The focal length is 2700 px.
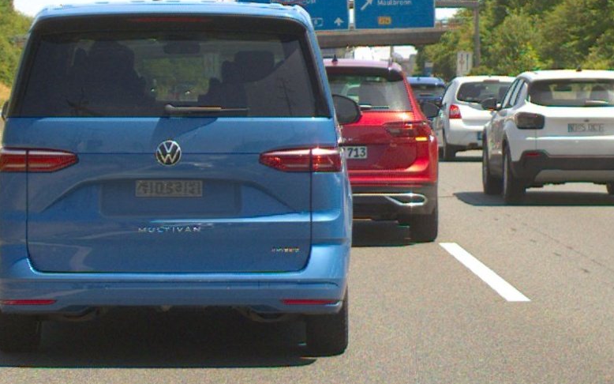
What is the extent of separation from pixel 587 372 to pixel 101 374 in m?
2.45

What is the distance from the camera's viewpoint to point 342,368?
14.0m

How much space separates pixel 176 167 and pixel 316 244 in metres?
0.81

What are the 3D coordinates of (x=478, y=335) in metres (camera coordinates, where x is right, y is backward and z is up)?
(0.99, -15.70, -0.82)

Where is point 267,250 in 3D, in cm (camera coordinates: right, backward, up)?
(-20, -1364, -29)

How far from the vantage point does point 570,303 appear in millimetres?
17775

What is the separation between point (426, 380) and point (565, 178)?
56.7ft

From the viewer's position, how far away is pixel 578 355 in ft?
47.6

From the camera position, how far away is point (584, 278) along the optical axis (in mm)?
19907

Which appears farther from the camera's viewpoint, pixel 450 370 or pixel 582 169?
pixel 582 169

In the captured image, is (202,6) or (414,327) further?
(414,327)

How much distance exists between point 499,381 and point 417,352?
1.59 meters

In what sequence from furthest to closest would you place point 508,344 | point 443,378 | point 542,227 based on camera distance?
point 542,227 → point 508,344 → point 443,378

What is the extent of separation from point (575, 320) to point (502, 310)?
2.37ft

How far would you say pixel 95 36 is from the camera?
13871 millimetres

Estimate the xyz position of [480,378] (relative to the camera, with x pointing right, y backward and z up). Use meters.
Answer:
(0.86, -13.42, -0.92)

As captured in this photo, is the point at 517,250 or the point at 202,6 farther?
the point at 517,250

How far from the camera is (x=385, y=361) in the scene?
46.6 ft

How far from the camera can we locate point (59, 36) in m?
13.9

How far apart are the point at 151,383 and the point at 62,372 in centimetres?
63

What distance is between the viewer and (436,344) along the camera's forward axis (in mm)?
15472

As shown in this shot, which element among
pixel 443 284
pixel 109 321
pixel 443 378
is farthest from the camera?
pixel 443 284

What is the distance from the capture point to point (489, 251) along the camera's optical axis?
2255 cm
